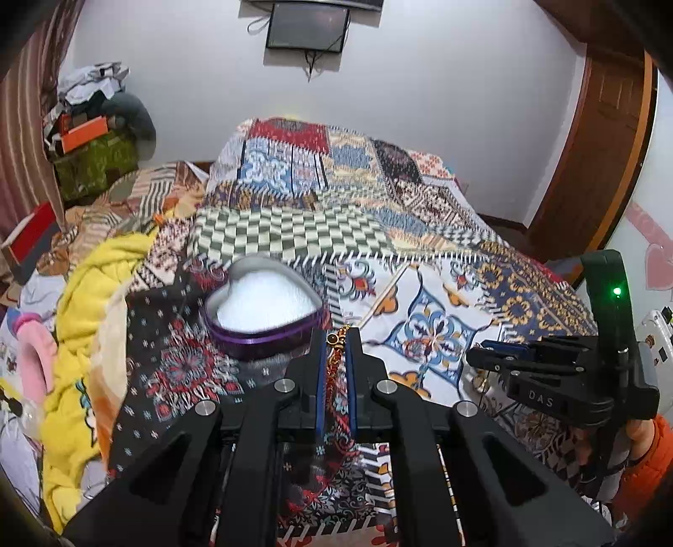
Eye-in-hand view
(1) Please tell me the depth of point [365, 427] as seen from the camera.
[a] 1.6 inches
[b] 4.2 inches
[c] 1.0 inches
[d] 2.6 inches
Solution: d
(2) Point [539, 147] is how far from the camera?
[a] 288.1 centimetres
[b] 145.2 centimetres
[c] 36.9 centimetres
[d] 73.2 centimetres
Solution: b
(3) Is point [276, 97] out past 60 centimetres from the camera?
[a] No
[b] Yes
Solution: b
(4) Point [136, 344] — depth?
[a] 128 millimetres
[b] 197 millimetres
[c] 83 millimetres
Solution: b
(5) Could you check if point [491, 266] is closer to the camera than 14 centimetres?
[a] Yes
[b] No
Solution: b
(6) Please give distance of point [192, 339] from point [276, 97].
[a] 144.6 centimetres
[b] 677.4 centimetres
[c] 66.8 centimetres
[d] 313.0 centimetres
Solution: a
